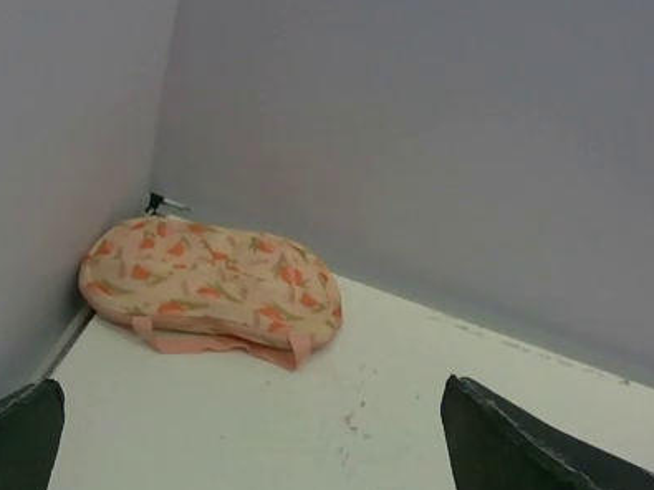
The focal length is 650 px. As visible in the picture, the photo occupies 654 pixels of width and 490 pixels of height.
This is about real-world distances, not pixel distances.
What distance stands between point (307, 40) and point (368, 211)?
22.5 centimetres

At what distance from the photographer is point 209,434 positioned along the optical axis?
61.0 cm

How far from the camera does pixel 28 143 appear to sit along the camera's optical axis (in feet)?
1.659

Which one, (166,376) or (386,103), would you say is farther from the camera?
(386,103)

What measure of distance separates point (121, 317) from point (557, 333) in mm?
573

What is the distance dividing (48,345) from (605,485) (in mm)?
672

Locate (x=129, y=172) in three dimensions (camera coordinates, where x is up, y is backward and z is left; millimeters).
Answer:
(87, -780, 240)

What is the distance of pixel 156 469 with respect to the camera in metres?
0.565

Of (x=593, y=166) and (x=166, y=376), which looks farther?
(x=593, y=166)

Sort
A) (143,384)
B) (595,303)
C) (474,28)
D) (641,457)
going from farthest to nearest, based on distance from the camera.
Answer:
(595,303), (641,457), (474,28), (143,384)

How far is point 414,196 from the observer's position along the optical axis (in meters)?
0.815

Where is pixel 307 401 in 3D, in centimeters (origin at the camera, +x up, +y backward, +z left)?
(-16.7, -68.0, 2.2)

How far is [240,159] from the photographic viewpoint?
839 mm

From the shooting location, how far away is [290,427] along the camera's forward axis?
64.7 centimetres

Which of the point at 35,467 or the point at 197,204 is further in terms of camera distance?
the point at 197,204

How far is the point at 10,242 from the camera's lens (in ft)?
1.737

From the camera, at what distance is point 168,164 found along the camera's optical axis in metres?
0.865

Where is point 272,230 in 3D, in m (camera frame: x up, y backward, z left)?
(0.019, -0.886, 0.076)

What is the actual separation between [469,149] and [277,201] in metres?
0.255

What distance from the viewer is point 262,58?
76.2cm

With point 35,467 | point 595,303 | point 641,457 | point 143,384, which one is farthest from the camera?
point 595,303

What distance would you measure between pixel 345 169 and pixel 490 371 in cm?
31.0

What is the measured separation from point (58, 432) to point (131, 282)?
1.840ft
